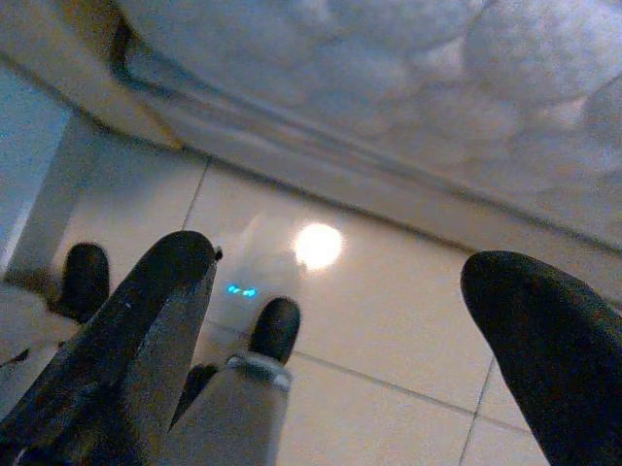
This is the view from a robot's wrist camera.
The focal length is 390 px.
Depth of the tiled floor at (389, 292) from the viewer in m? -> 0.660
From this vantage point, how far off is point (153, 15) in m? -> 0.272
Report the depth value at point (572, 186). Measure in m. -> 0.301
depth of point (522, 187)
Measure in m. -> 0.337
